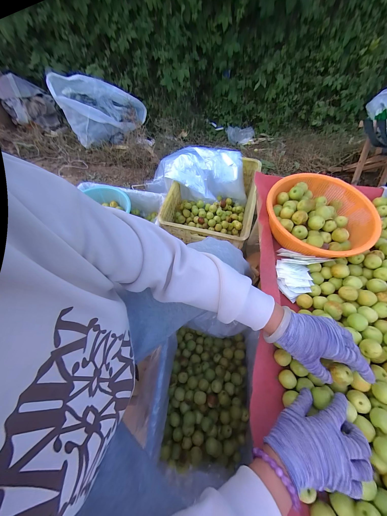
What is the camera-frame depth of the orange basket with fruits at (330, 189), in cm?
51.6
